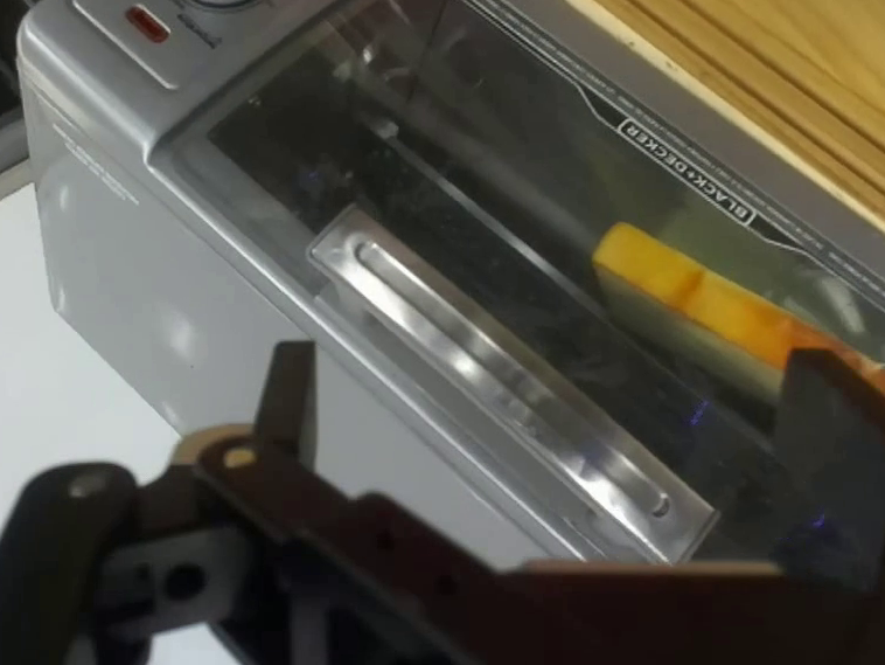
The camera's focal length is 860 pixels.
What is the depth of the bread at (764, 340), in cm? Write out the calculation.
Actual span ≈ 3.2 cm
Edges: (739, 387), (782, 308)
Span in pixels = √((782 - 739)² + (387 - 308)²) = 90 px
Depth = focal length × actual span / span in pixels = 860 × 3.2 / 90 = 30.6 cm
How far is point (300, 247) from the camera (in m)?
0.292
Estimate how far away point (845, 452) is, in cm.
13.9
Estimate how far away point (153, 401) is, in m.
0.466
